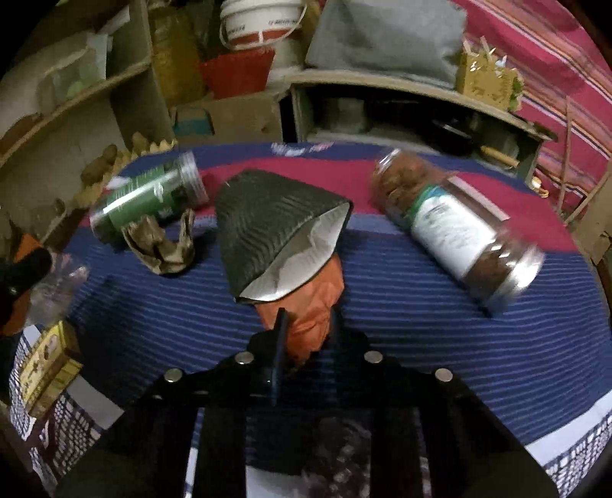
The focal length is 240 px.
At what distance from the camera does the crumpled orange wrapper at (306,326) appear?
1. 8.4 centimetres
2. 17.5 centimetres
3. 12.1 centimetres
3. 12.1 centimetres
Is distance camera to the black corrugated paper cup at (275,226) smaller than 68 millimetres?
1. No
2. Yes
1. No
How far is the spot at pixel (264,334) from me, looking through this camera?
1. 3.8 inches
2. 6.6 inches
1. 3.8 inches
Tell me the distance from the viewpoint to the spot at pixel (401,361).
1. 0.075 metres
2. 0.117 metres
2. 0.117 metres
